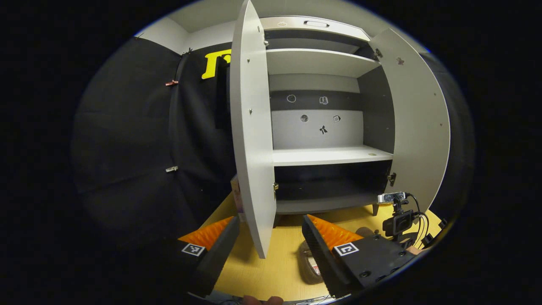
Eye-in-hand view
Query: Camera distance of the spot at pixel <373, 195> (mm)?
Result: The camera is 413 mm from the spot at pixel <373, 195>.
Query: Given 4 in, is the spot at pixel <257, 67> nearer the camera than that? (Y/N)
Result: N
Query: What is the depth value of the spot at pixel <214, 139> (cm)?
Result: Somewhere near 88.6 cm.
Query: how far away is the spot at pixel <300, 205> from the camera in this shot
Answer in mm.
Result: Maybe 443 mm.
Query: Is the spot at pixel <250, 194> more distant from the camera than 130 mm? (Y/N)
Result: Y
